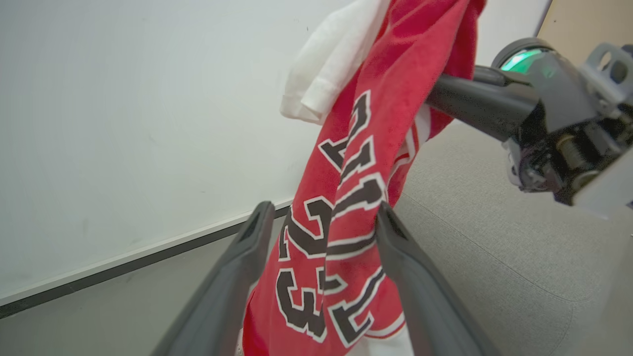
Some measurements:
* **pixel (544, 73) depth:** 0.12 m
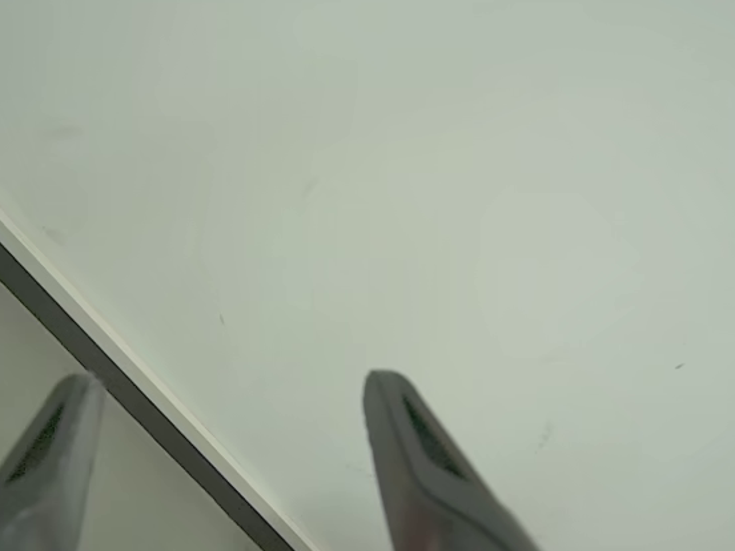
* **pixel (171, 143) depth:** 0.66 m
